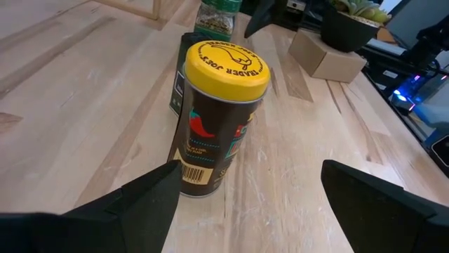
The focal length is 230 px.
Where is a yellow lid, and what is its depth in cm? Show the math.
Location: (226, 71)
Edges: (186, 59), (267, 82)
Size in the image = √((267 - 186)² + (82 - 59)²) = 84 px
Actual size ≈ 4.6 cm
Depth = focal length · actual size / size in the image = 230 · 4.6 / 84 = 12.6 cm
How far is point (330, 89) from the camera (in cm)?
40.5
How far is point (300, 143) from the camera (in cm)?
27.0
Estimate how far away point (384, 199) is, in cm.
6.7
